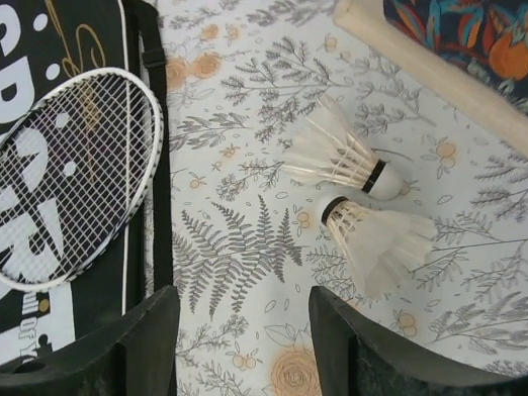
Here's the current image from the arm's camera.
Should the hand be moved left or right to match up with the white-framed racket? Left
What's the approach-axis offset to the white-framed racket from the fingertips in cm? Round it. About 23cm
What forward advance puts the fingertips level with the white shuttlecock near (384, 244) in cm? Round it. About 9cm
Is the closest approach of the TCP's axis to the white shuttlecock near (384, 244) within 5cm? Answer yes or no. No
